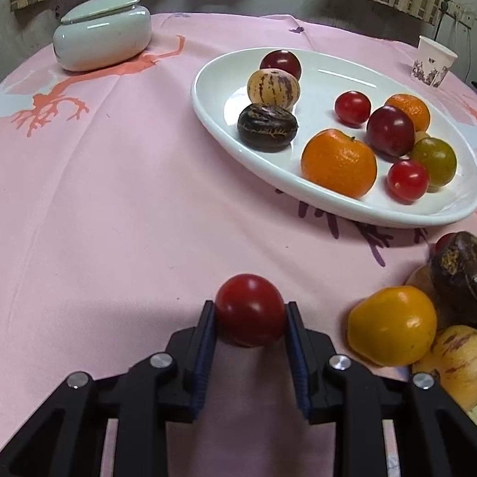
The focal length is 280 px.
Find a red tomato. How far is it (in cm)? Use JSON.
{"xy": [250, 307], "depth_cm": 10.6}
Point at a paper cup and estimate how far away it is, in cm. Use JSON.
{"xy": [435, 60], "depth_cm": 30.4}
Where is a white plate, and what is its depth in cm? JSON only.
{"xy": [220, 99], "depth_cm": 20.7}
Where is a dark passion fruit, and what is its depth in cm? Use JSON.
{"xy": [268, 127], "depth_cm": 16.8}
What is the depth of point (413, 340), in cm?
9.7
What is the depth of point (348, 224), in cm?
15.9
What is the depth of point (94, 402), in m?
0.06
